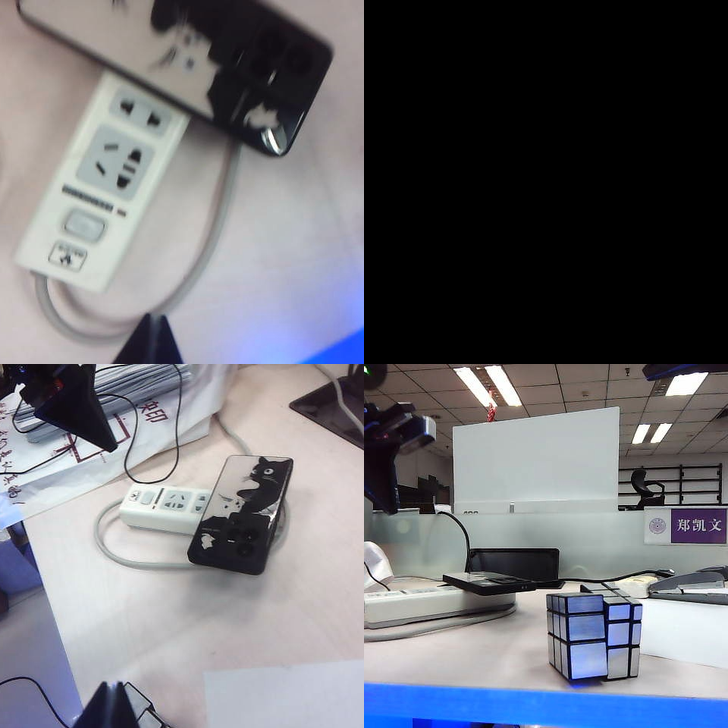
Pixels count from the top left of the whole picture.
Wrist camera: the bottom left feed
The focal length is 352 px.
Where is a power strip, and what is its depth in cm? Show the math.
Position in the image: (164, 507)
Endpoints: (160, 530), (167, 485)
Apparent size = √((167 − 160)² + (530 − 485)²) = 46 px
Real size ≈ 6.1 cm
Distance from the camera = focal length × real size ÷ apparent size = 352 × 6.1 ÷ 46 = 46.7 cm
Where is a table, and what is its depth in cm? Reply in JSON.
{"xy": [326, 596], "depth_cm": 35.7}
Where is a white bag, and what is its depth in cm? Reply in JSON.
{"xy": [78, 471], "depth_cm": 57.2}
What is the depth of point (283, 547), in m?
0.406
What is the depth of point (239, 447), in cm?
53.3
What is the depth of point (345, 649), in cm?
32.3
